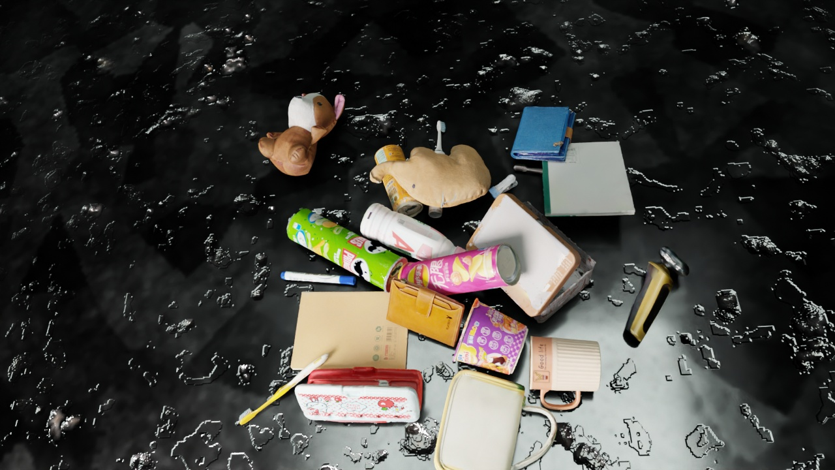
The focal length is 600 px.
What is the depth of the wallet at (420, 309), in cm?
101.4
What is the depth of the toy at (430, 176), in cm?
111.5
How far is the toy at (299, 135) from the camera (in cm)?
124.0
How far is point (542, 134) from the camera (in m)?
1.149
